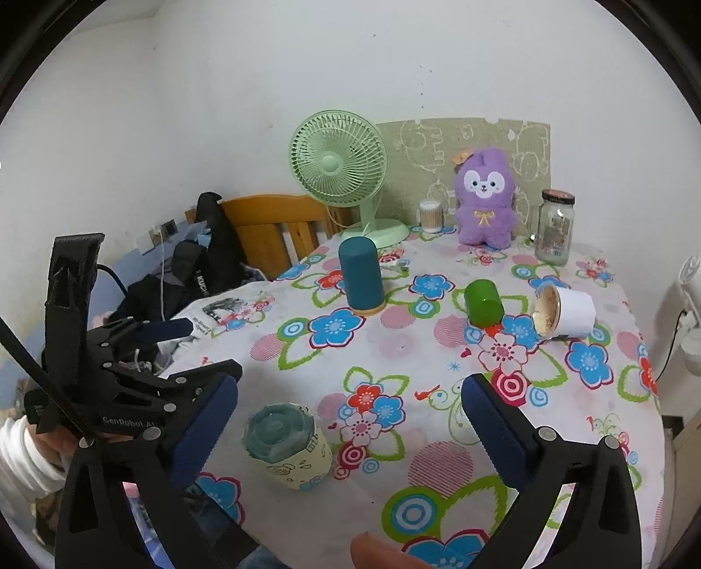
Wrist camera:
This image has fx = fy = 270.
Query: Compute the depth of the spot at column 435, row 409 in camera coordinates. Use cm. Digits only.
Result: 25.4
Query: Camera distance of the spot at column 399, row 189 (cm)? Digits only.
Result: 66.8
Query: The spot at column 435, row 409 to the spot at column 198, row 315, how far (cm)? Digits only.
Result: 61.1
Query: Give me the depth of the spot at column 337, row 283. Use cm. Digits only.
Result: 51.1
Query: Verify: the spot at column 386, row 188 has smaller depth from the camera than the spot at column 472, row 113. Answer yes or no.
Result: no
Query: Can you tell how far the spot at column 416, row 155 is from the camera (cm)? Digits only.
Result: 59.0
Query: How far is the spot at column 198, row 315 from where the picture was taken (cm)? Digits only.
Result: 62.5
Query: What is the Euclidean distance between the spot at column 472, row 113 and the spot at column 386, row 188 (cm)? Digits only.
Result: 31.4
